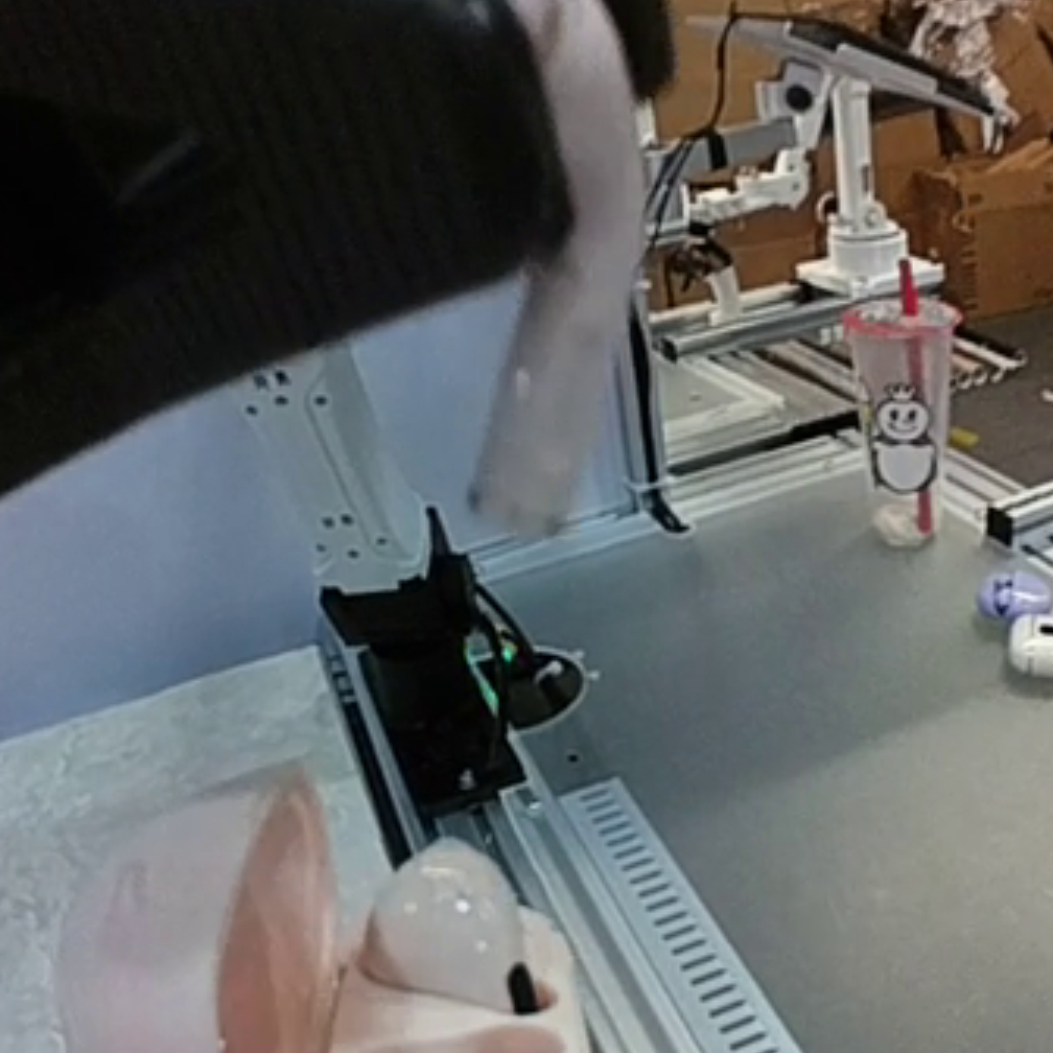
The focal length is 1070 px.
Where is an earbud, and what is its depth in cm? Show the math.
Location: (443, 935)
Edges: (373, 903), (523, 937)
Size in the image = √((523 - 373)² + (937 - 903)²) = 154 px
Real size ≈ 1.3 cm
Distance = focal length · real size / size in the image = 1070 · 1.3 / 154 = 9.0 cm
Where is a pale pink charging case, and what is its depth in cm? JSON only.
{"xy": [227, 1032], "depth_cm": 6.4}
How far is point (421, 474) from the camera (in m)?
0.869
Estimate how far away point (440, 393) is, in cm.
84.4
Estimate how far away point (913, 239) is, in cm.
373.1
